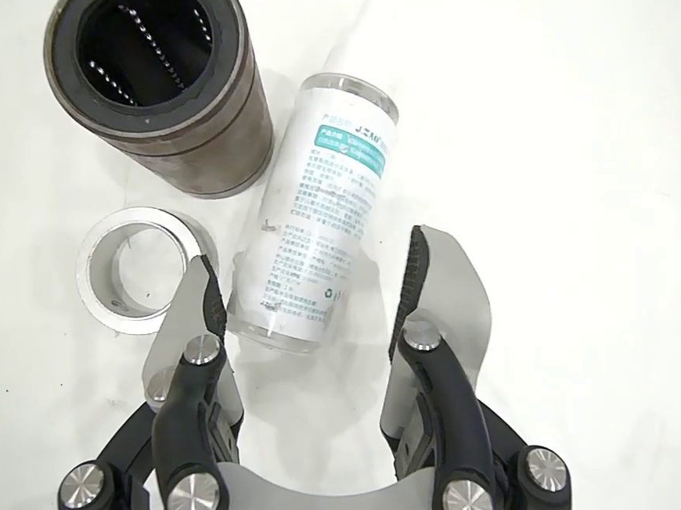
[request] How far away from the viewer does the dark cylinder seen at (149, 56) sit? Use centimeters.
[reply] Close to 11.8 centimeters.
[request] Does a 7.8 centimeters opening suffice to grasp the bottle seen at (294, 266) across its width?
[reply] yes
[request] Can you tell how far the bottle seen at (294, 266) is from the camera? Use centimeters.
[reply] The bottle seen at (294, 266) sits about 11.9 centimeters away.
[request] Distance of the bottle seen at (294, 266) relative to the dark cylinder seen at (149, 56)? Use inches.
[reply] I get 3.2 inches.
